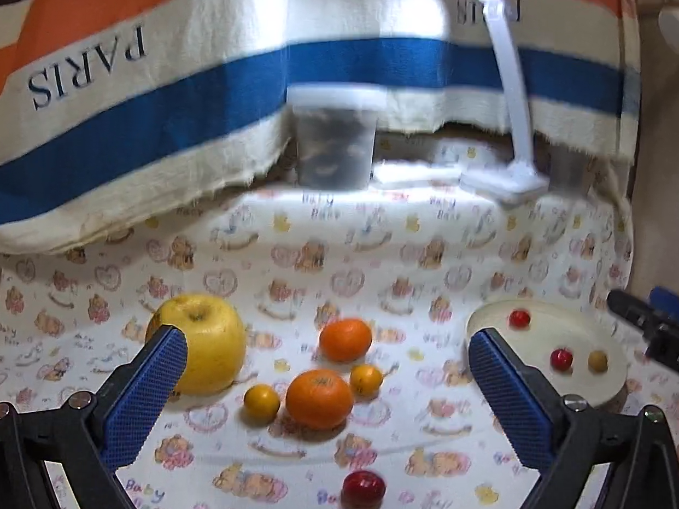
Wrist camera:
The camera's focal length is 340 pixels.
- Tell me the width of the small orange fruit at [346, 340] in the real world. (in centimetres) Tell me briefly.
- It's about 4.8 centimeters across.
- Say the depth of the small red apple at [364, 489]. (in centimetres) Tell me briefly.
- It's roughly 15.9 centimeters from the lens.
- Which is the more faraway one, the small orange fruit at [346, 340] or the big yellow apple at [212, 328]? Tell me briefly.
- The small orange fruit is deeper.
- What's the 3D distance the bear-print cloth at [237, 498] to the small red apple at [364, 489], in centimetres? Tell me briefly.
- Roughly 8.3 centimeters in a straight line.
